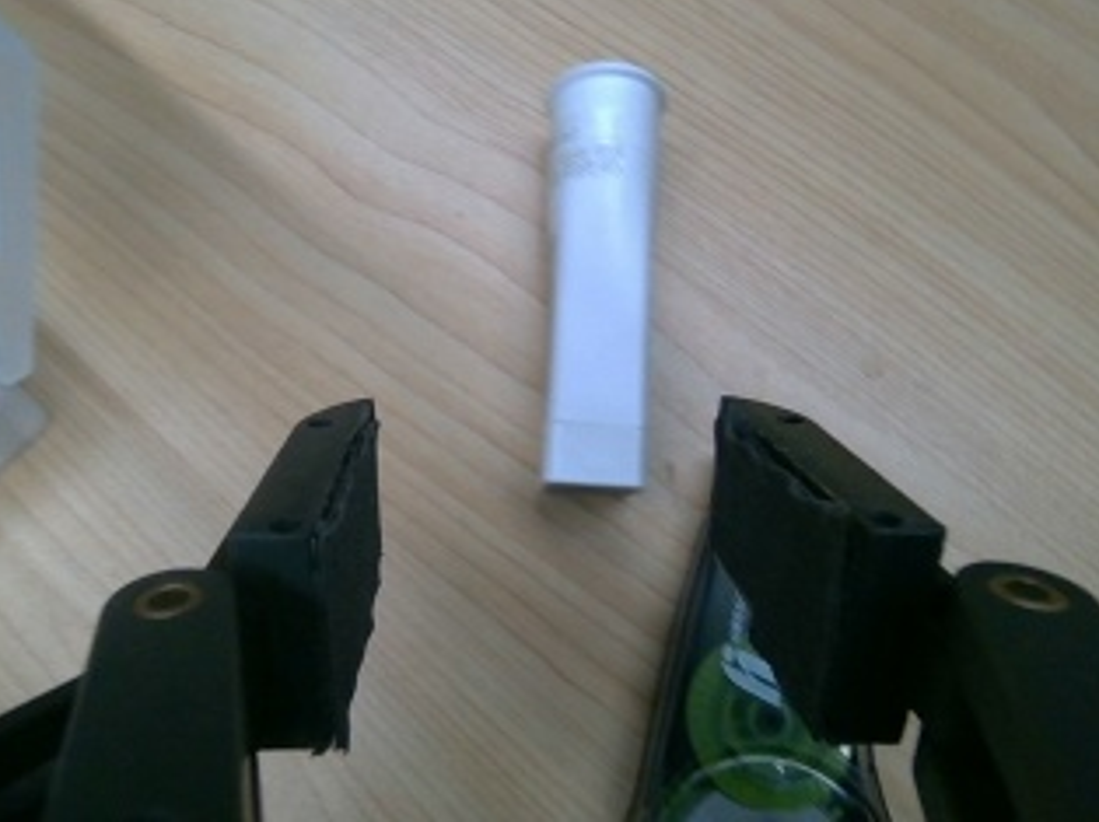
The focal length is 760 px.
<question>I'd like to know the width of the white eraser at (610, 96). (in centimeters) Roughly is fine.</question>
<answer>My estimate is 2 cm.</answer>
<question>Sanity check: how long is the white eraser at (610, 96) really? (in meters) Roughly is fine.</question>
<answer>0.09 m.</answer>
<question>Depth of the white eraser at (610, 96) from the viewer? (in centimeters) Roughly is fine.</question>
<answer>The white eraser at (610, 96) sits about 16 cm away.</answer>
